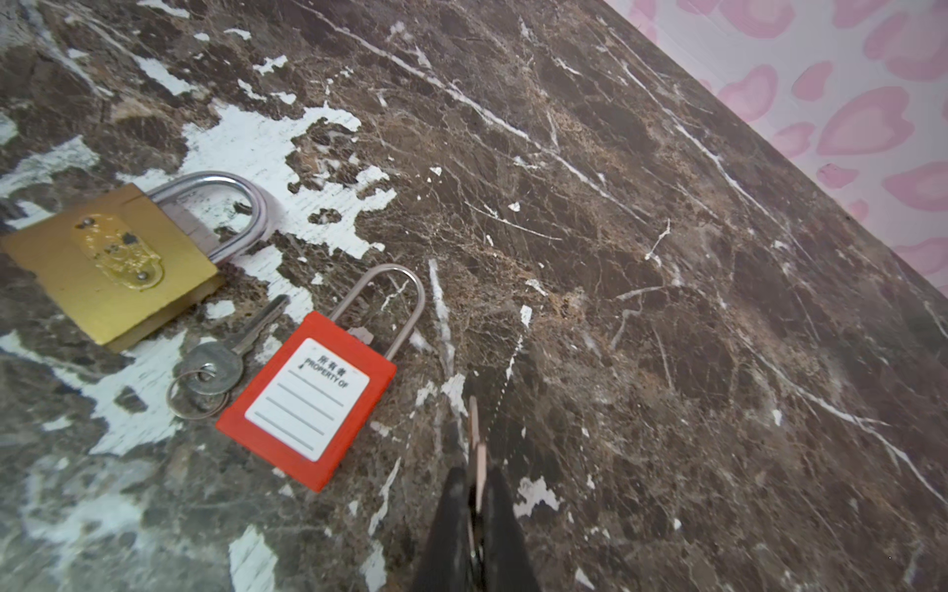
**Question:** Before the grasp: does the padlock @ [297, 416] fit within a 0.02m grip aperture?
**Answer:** No

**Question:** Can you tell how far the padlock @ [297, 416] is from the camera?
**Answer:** 0.110m

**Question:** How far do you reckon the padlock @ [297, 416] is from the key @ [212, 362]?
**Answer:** 0.043m

